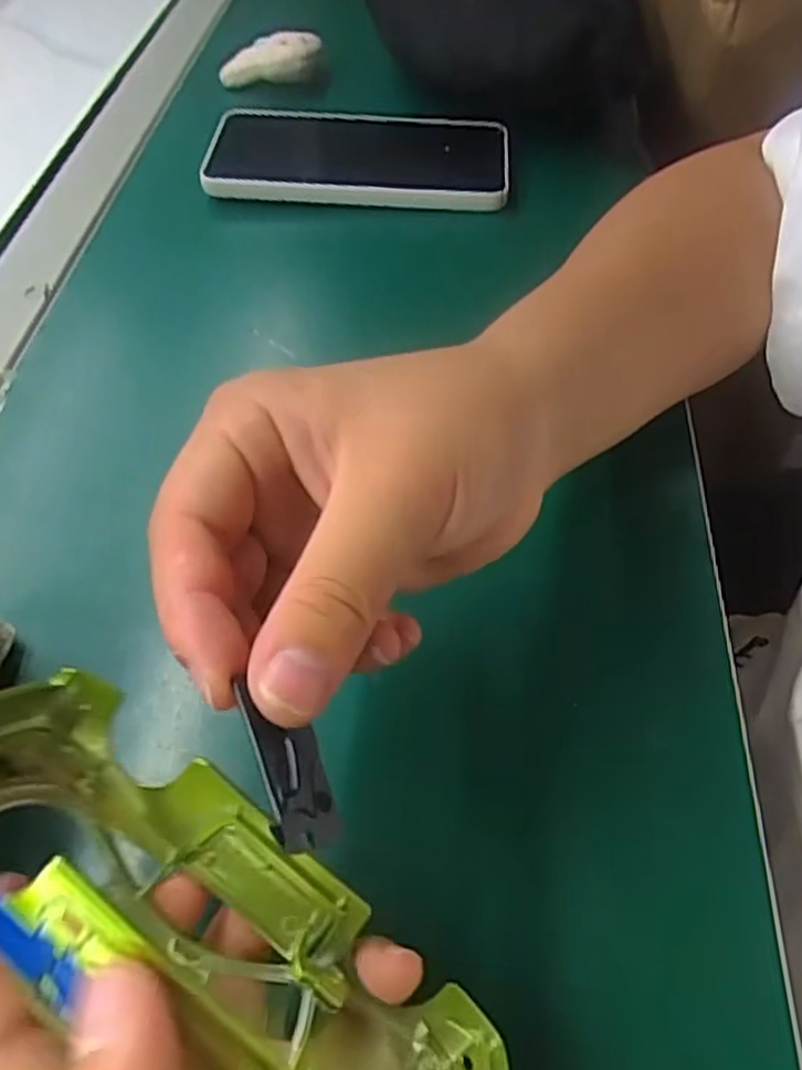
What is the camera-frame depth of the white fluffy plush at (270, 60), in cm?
48.6
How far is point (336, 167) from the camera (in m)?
0.417
